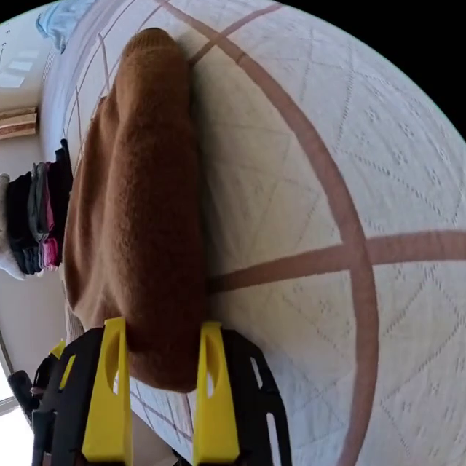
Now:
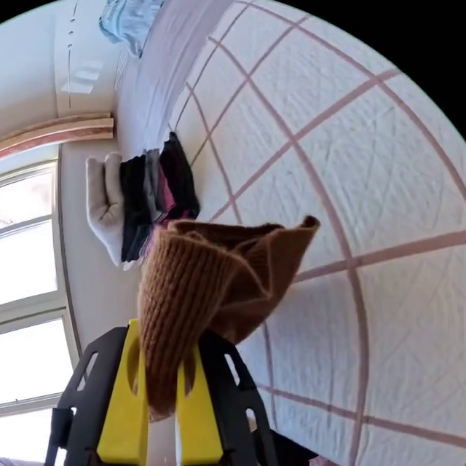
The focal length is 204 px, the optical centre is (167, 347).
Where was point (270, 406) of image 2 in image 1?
[136, 413]
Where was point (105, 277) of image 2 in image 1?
[26, 286]
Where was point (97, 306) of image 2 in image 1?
[21, 315]
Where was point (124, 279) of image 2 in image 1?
[44, 287]
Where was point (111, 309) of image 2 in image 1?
[34, 317]
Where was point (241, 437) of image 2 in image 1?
on the gripper
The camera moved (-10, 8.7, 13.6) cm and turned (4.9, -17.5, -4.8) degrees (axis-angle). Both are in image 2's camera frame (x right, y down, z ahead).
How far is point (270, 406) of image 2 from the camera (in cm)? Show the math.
Match in image 1: (136, 413)
Lens distortion: too large to triangulate
Depth by eye ≈ 26.5 cm
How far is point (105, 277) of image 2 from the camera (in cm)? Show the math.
Match in image 1: (26, 286)
Lens distortion: too large to triangulate
Depth by eye ≈ 108.4 cm
